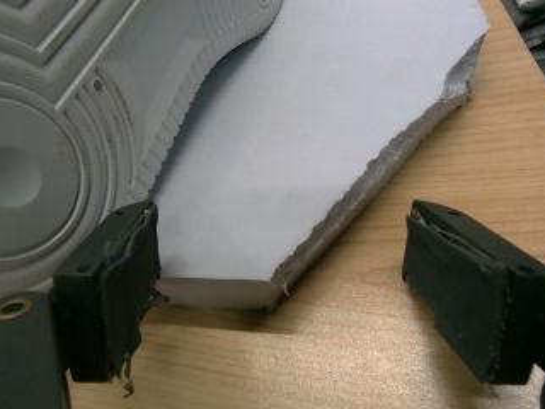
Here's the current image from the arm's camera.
I need the actual distance from the spot at pixel (298, 239) to the spot at pixel (481, 74), not the on-screen one. Measure in millimeters.
114 mm

How far is the spot at pixel (22, 237) to the spot at pixel (123, 184)? Measure in millimeters.
32 mm

which is deeper the spot at pixel (481, 74) or the spot at pixel (387, 280)
The spot at pixel (481, 74)

